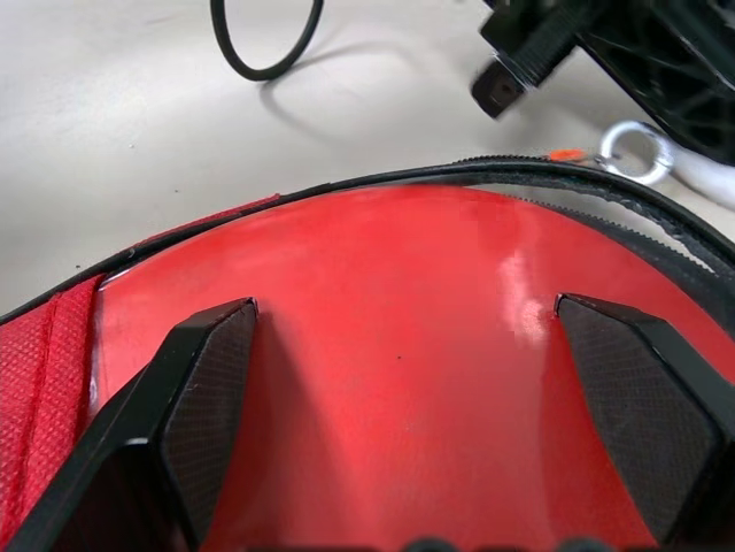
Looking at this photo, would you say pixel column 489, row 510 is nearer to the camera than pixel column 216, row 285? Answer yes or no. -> Yes.
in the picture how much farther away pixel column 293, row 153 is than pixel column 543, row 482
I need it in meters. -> 0.089
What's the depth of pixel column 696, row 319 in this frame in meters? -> 0.101
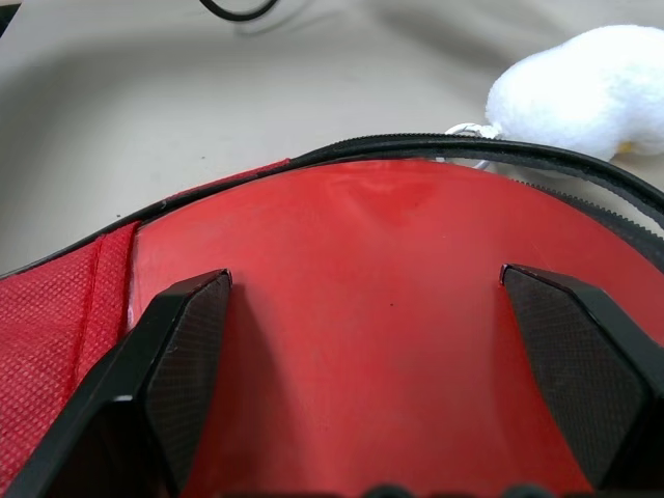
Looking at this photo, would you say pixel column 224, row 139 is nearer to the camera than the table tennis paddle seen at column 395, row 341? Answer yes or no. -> No.
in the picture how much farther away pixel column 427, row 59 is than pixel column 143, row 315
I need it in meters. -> 0.136
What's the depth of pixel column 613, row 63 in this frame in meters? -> 0.135
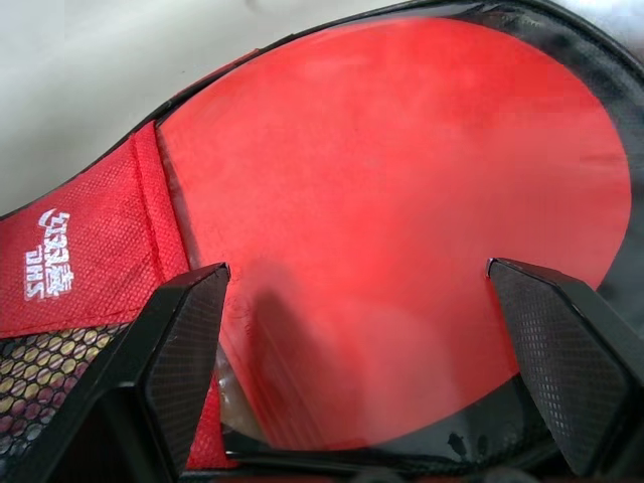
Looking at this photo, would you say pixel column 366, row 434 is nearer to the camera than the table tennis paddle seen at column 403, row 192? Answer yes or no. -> Yes.
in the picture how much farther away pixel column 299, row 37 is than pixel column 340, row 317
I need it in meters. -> 0.055
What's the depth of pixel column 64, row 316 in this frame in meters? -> 0.115
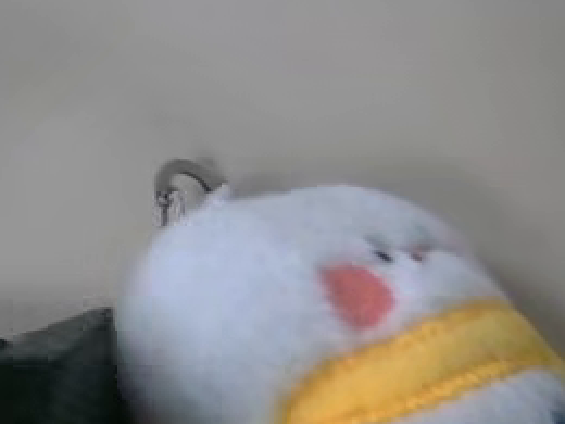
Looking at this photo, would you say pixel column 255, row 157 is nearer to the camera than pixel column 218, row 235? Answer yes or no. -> No.
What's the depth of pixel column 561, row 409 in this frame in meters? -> 0.089
